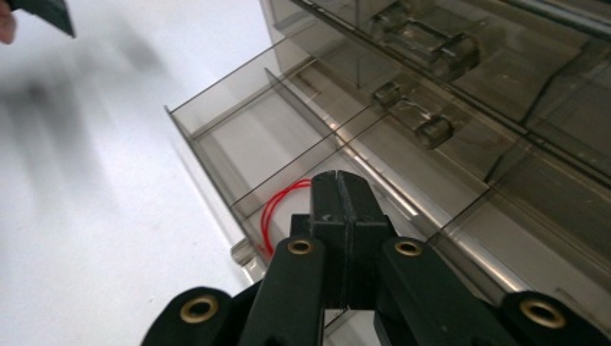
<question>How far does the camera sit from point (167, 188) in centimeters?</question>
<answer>19.4 centimetres.</answer>
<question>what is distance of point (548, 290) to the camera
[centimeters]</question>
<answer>12.6 centimetres.</answer>
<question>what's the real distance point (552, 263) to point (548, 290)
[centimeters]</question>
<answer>1.2 centimetres.</answer>
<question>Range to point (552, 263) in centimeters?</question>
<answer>13.1 centimetres.</answer>
